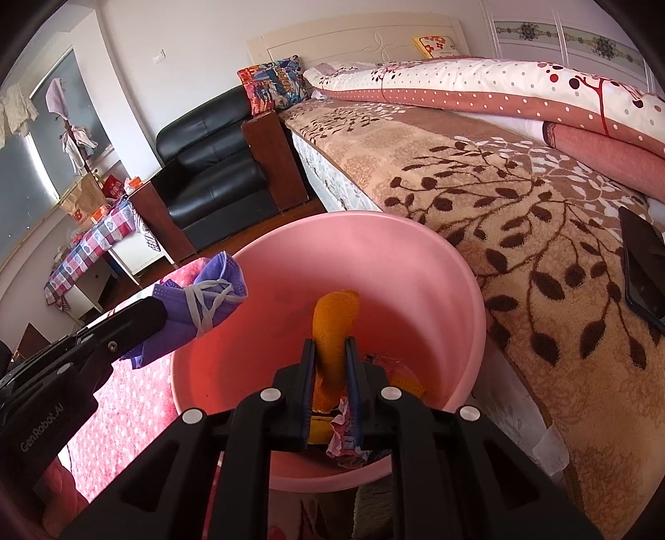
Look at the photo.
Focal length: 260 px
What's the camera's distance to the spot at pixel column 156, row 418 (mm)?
162 mm
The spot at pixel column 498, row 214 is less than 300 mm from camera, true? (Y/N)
Y
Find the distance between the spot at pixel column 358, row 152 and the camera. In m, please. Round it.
0.41 m
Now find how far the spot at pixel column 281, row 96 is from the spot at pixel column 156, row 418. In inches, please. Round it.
65 in
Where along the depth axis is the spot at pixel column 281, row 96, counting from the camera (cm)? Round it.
124 cm
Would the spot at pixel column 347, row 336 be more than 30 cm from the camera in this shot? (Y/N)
N
